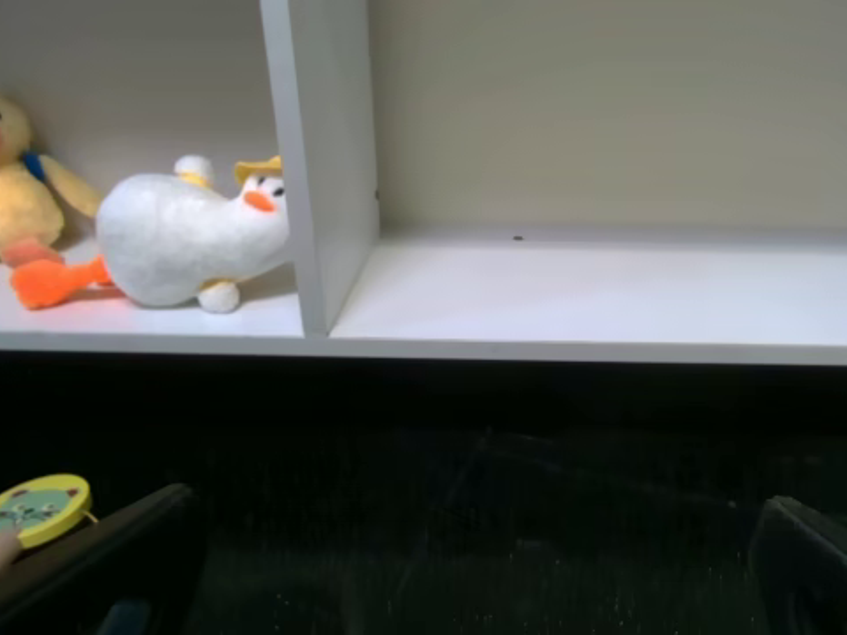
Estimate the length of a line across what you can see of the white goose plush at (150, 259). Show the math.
Real span: about 7.4 cm
Edges: (149, 306), (152, 176)
Span in the image = sqrt((152 - 149)^2 + (306 - 176)^2) = 130 px
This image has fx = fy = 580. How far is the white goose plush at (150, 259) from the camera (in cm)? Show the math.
Distance = focal length * real span / span in the image = 580 * 7.4 / 130 = 33.0 cm
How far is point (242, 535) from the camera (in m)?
0.31
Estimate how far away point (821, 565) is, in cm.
7.9
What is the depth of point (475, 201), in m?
0.47
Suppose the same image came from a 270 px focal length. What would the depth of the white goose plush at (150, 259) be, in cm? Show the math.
Distance = focal length * real span / span in the image = 270 * 7.4 / 130 = 15.4 cm
